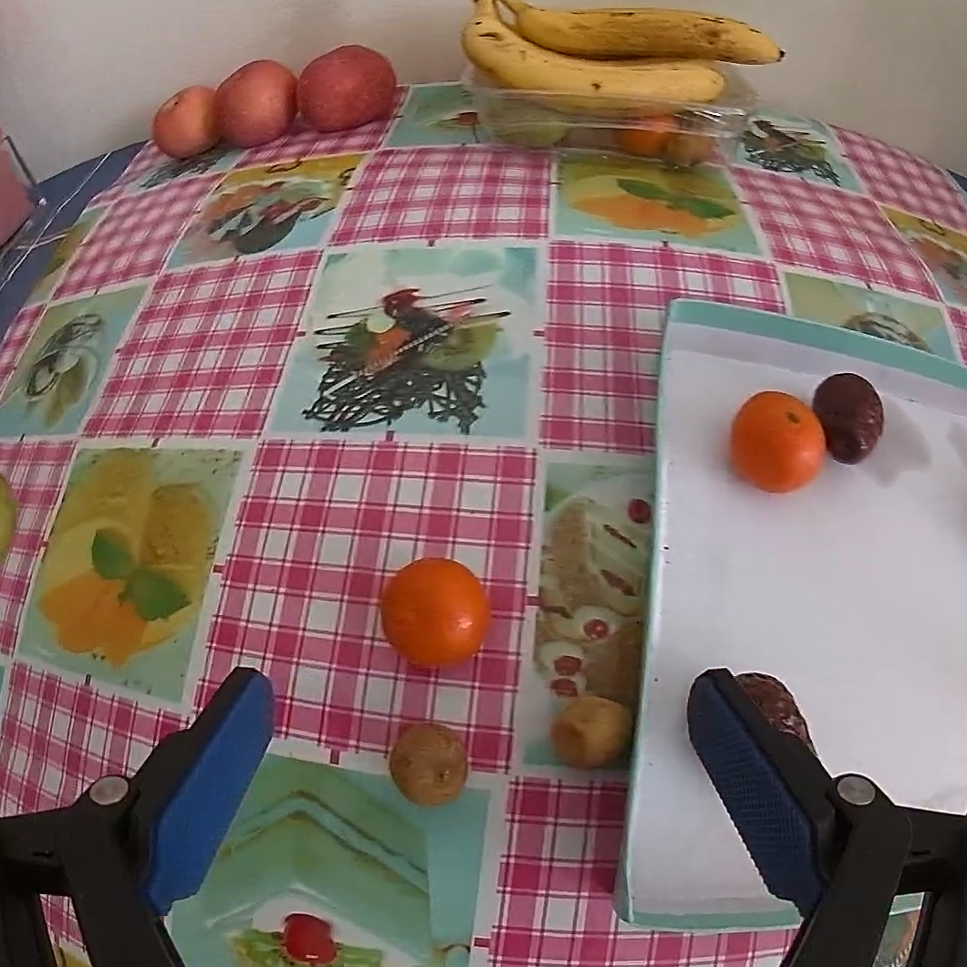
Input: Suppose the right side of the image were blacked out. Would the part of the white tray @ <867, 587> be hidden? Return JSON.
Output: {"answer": "yes"}
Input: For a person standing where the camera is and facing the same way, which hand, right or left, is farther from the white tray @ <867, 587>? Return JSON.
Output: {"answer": "left"}
